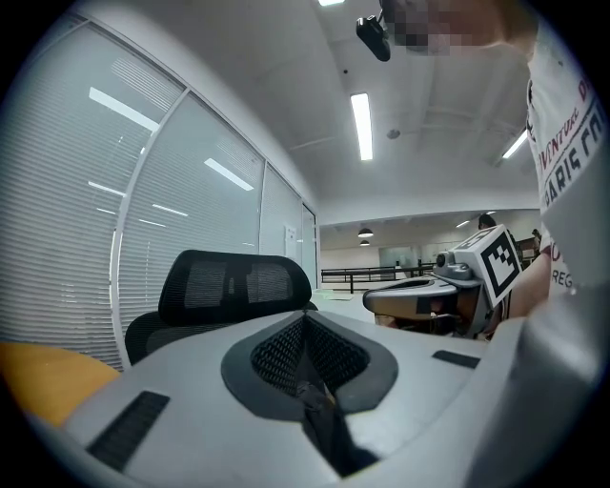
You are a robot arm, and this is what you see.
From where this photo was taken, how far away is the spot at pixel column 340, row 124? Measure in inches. 76.6 in
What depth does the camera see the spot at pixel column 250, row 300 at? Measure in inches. 13.4 in
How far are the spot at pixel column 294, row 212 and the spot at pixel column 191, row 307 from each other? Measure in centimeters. 208.8 cm
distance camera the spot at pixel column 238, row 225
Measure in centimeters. 114.2 cm
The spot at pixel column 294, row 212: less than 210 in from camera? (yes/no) yes
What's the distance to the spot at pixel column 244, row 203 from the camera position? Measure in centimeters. 122.5 cm
